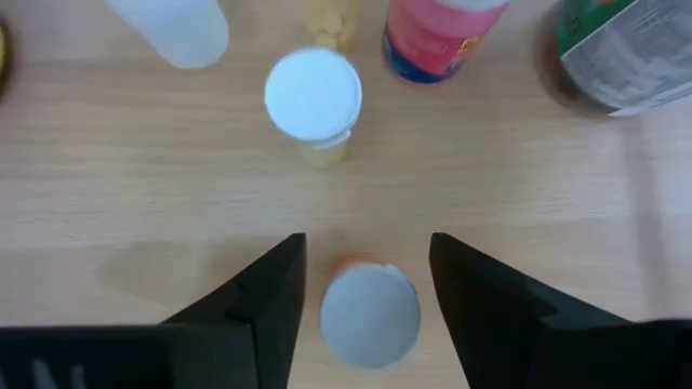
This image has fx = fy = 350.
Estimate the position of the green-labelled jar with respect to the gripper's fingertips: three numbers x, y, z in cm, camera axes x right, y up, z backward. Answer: (8.6, 6.6, -1.1)
